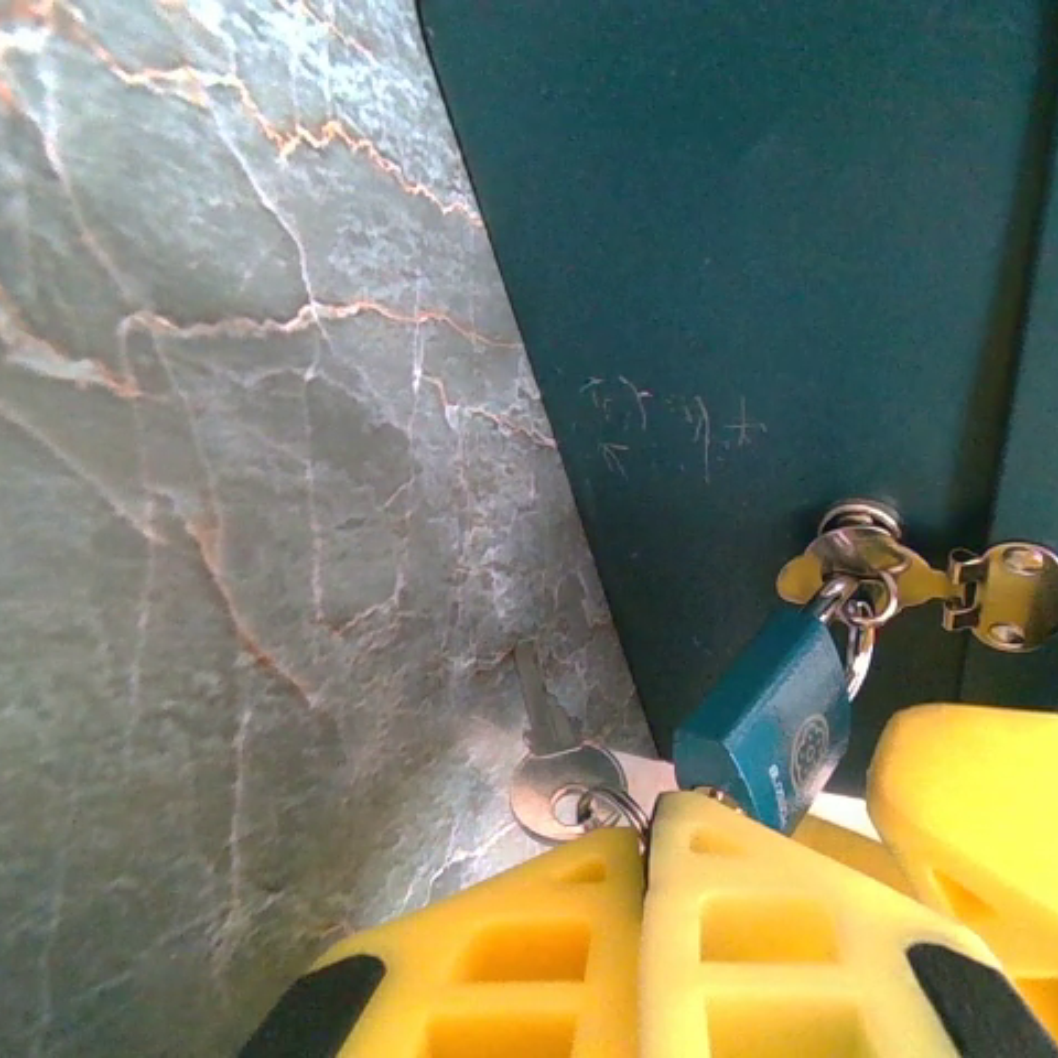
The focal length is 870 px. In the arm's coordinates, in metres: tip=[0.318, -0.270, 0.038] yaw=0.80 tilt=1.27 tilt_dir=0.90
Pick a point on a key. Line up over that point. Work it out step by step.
Key: at (565, 765)
Spot straight below the gripper: (646, 851)
Error right in the image ~ 0.028 m (measured in the arm's xy plane; from this camera angle, the point appears left of the landing spot)
Error up in the image ~ -0.013 m (measured in the arm's xy plane; from this camera angle, the point appears above the landing spot)
Image right, in the arm's axes = (cos(yaw), sin(yaw)) = (cos(0.80), sin(0.80)) = (0.697, 0.717)
Image up, in the arm's axes = (-sin(yaw), cos(yaw)) = (-0.717, 0.697)
Move = error right * image right + error up * image up = 0.028 * (0.697, 0.717) + (-0.013) * (-0.717, 0.697) = (0.029, 0.011) m
Goal = tip + move = (0.318, -0.270) + (0.029, 0.011) = (0.347, -0.259) m
Distance to move = sqrt(0.029**2 + 0.011**2) = 0.031 m
Lined up before moving (within 0.02 m)? 0.031 >= 0.02, so no
